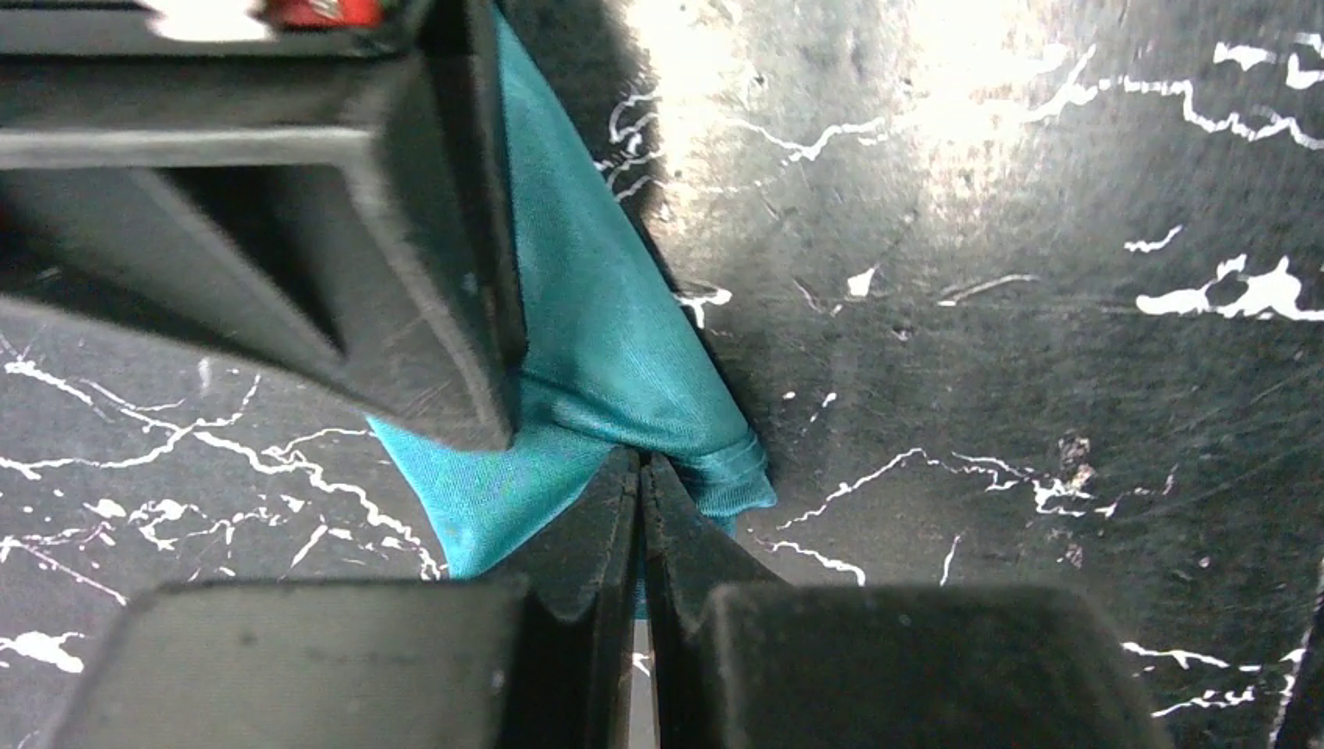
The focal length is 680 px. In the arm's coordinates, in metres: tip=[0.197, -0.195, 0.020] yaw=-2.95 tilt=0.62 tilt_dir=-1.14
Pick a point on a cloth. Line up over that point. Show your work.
Cloth: at (622, 386)
Where the gripper would land: (646, 445)
Offset right in the image ≈ -0.003 m
Offset up in the image ≈ 0.016 m
Image right, in the arm's axes = (cos(yaw), sin(yaw)) = (cos(-2.95), sin(-2.95)) = (-0.982, -0.190)
Image up, in the arm's axes = (-sin(yaw), cos(yaw)) = (0.190, -0.982)
Move = offset right · image right + offset up · image up = -0.003 · (-0.982, -0.190) + 0.016 · (0.190, -0.982) = (0.006, -0.015) m
Target = tip + move = (0.197, -0.195) + (0.006, -0.015) = (0.203, -0.210) m
Distance to move = √(0.006² + (-0.015)²) = 0.016 m
Lined up already (within 0.02 m)? 0.016 < 0.02, so yes
